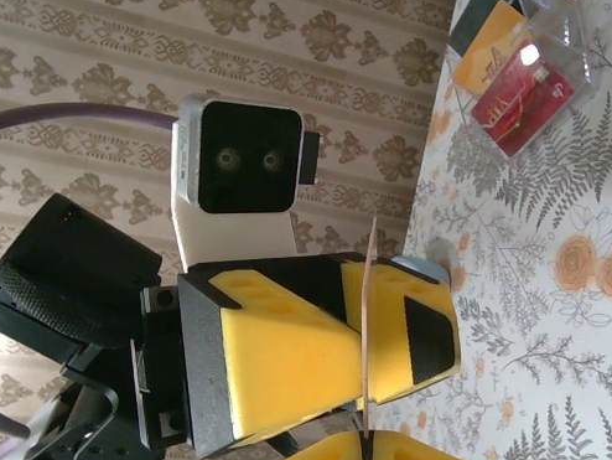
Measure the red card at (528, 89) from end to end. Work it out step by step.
Real span ≈ 7.6 cm
Endpoints: (487, 131), (552, 66)
Apparent span = √((552 - 487)² + (131 - 66)²) = 92 px
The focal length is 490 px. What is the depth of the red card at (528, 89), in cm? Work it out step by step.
Distance = focal length · real span / apparent span = 490 · 7.6 / 92 = 40.5 cm
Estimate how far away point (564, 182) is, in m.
0.366
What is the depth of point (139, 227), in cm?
65.8
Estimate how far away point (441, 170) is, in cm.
59.5
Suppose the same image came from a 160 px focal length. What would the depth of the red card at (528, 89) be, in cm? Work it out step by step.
Distance = focal length · real span / apparent span = 160 · 7.6 / 92 = 13.2 cm
